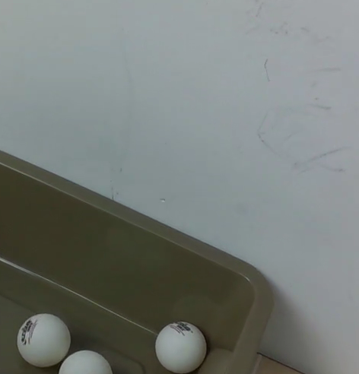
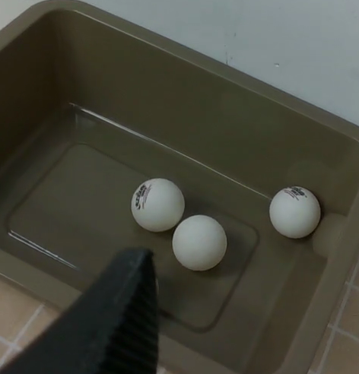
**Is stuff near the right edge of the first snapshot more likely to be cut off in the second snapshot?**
Yes

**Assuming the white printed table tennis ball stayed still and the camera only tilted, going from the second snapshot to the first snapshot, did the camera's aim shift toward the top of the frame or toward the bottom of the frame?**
Toward the top of the frame

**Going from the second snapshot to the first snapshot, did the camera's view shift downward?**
No

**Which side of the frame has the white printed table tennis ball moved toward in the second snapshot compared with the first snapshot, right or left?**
Right

